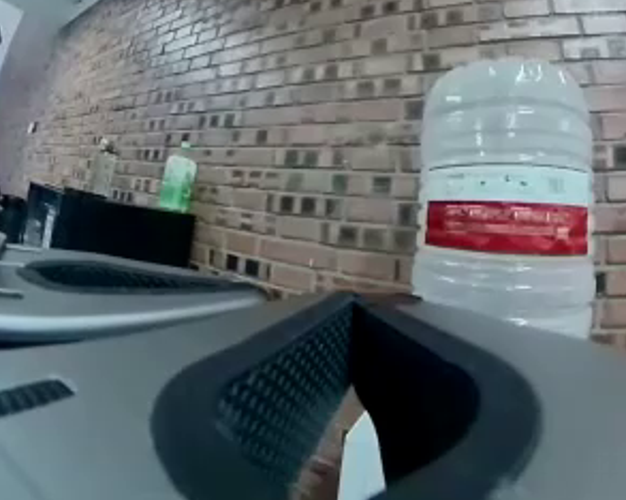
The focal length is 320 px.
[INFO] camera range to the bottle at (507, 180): 30.9 cm
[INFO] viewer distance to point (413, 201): 67.2 cm
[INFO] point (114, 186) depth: 132.3 cm
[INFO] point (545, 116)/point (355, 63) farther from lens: point (355, 63)
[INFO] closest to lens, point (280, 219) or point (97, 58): point (280, 219)
